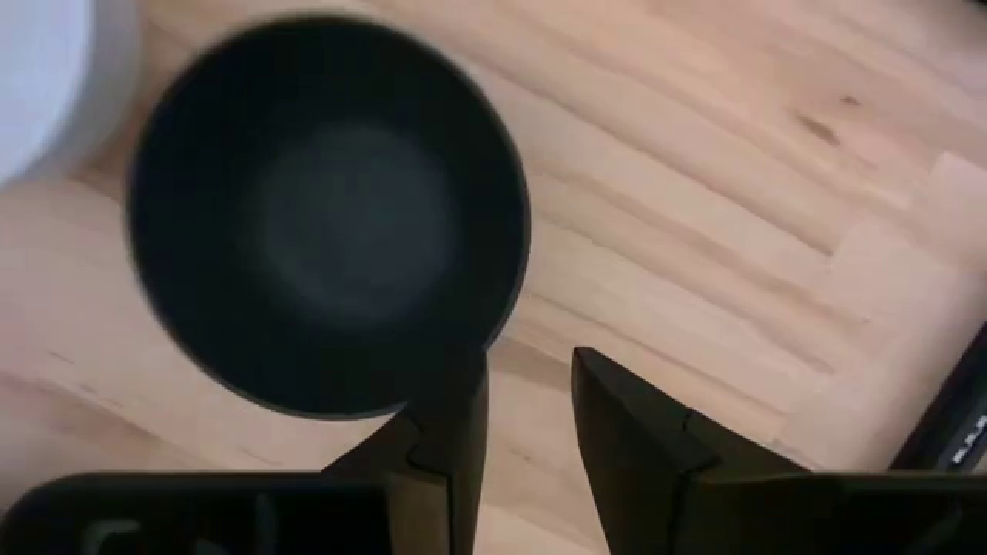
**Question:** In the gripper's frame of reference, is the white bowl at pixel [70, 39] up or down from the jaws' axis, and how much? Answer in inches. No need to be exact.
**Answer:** up 3 in

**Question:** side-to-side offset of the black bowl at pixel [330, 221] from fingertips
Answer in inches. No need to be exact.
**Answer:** left 4 in

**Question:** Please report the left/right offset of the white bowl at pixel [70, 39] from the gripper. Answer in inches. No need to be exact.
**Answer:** left 6 in

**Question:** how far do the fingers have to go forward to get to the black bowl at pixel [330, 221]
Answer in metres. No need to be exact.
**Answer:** about 0.14 m

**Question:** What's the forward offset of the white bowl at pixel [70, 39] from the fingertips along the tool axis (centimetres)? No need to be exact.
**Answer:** about 10 cm

